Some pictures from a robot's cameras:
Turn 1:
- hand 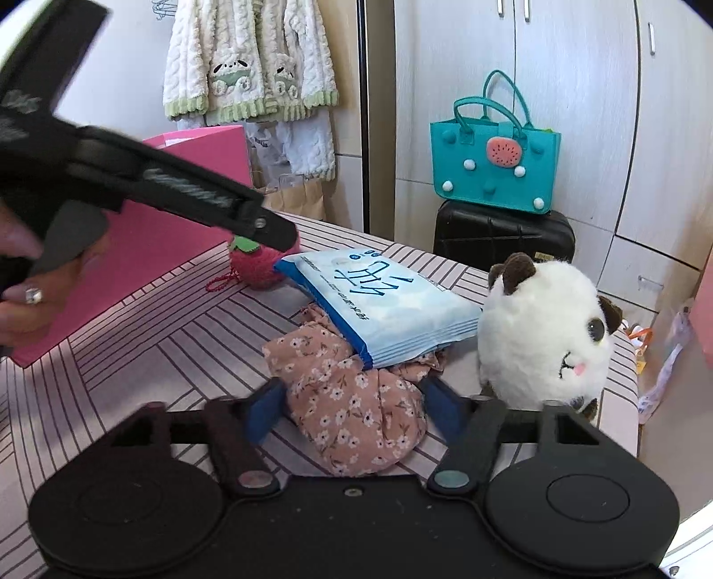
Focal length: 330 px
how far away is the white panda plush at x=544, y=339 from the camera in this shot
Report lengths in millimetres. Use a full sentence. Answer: The distance between the lens and the white panda plush at x=544, y=339 is 108 millimeters.
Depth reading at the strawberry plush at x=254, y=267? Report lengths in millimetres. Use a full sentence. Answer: The strawberry plush at x=254, y=267 is at a depth of 218 millimeters.
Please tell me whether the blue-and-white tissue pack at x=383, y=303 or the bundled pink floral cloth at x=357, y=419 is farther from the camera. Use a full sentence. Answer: For the blue-and-white tissue pack at x=383, y=303 versus the bundled pink floral cloth at x=357, y=419, the deeper object is the blue-and-white tissue pack.
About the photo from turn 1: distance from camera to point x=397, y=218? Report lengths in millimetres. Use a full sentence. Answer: Measured from the camera, point x=397, y=218 is 1031 millimeters away.
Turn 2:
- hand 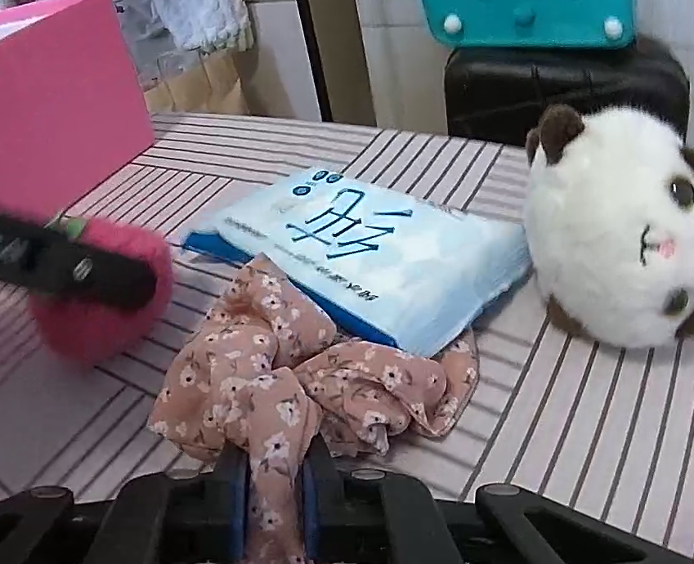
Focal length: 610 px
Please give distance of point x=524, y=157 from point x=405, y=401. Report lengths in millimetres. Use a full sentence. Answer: The segment joining point x=524, y=157 and point x=405, y=401 has a length of 176 millimeters.
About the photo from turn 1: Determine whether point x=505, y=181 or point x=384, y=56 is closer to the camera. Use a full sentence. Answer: In the comparison between point x=505, y=181 and point x=384, y=56, the closer to the camera is point x=505, y=181.
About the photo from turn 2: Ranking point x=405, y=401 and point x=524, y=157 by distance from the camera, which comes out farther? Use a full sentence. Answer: Given point x=405, y=401 and point x=524, y=157, the farther one from the lens is point x=524, y=157.
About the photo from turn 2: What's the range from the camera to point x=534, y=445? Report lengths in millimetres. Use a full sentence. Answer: Relative to the camera, point x=534, y=445 sits at a depth of 164 millimeters.
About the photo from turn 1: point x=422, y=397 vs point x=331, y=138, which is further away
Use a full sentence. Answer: Measured from the camera, the farther of point x=422, y=397 and point x=331, y=138 is point x=331, y=138.
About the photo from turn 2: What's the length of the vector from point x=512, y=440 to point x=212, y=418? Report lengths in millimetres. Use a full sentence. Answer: Measured in 3D, the distance from point x=512, y=440 to point x=212, y=418 is 85 millimeters.
